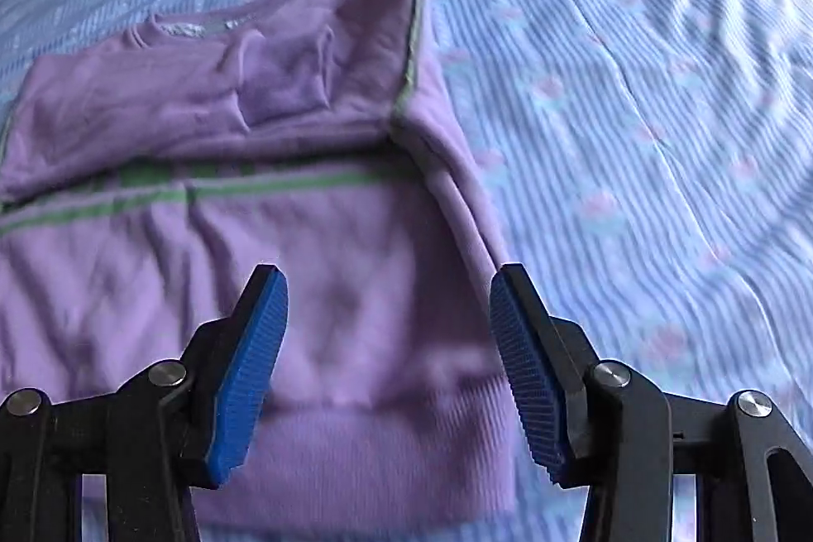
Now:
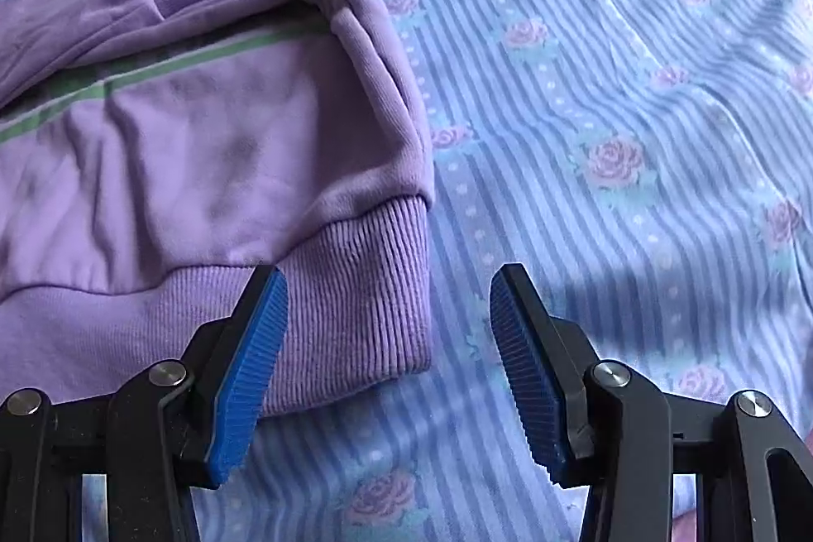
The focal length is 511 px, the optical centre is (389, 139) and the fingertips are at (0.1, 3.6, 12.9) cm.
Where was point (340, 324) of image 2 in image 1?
[442, 475]
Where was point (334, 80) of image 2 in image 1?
[432, 245]
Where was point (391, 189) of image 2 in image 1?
[492, 370]
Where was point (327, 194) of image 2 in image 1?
[431, 363]
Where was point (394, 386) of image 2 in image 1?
[472, 515]
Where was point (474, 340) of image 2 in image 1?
[538, 484]
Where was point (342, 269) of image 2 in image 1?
[445, 431]
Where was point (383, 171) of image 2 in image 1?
[483, 351]
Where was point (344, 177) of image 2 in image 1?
[442, 345]
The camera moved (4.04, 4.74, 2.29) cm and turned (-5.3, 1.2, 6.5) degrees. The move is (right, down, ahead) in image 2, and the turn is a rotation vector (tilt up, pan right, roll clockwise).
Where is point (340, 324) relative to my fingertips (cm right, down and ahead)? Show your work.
In image 1: (442, 475)
Lens distortion: too large to triangulate
Depth by eye ≈ 13.4 cm
Right of the camera ≈ -1.3 cm
Down from the camera ≈ 5.1 cm
From the fingertips = (right, down, depth) - fingertips = (-1.3, 5.1, 13.4) - (0.1, 3.6, 12.9) = (-1.4, 1.5, 0.5) cm
Between the fingers? maybe
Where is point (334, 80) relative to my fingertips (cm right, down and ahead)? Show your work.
In image 1: (432, 245)
Lens distortion: small
With the camera's turn undone = (432, 245) rotated by (5.3, -1.2, -6.5) degrees = (430, 192)
Disparity in y = 192 - 80 = 112 px
Pixels from centre = 192 - 139 = 53 px
Depth = (focal length × move down - pixels from centre × move ahead) / disparity = (511 × 4.74 - 53 × 2.29) / 112 = (2422.14 - 121.37) / 112 = 2300.77 / 112 = 20.5 cm
Right of the camera = (x - centre x) × depth / focal length = (334 - 389) × 20.5 / 511 = -2.2 cm
Down from the camera = (y - centre y) × depth / focal length = (80 - 139) × 20.5 / 511 = -2.4 cm
From the fingertips = (right, down, depth) - fingertips = (-2.2, -2.4, 20.5) - (0.1, 3.6, 12.9) = (-2.3, -6.0, 7.6) cm
Between the fingers? no
